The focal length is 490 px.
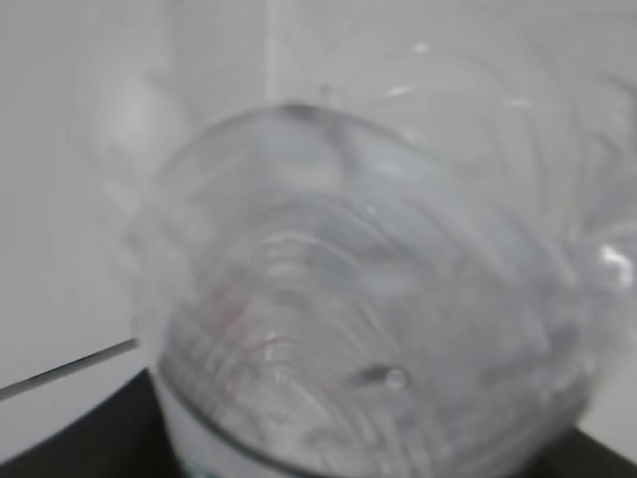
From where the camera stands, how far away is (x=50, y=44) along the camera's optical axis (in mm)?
305

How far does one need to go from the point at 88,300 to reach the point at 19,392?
66 mm

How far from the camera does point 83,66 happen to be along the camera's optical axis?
307 mm

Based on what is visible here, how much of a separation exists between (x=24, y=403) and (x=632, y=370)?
351 millimetres

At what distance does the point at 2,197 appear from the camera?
0.969 feet

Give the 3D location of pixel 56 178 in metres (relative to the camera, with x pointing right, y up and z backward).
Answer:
(-0.161, 0.027, -0.304)

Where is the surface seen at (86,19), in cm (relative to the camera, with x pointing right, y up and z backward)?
(-14.6, 12.8, -31.1)

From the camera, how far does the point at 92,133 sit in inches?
12.12

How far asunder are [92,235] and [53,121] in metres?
0.073

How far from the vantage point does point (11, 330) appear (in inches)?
11.64

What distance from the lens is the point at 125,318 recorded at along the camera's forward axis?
31.8cm

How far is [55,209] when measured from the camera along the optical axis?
30.8 cm

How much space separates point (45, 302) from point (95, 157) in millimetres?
94

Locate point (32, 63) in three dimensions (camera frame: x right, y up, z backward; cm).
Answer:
(-17.5, 9.7, -30.2)

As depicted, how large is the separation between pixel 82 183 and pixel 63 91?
5.8cm

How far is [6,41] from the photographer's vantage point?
299 mm

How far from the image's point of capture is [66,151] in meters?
0.306

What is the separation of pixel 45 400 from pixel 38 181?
5.31 inches
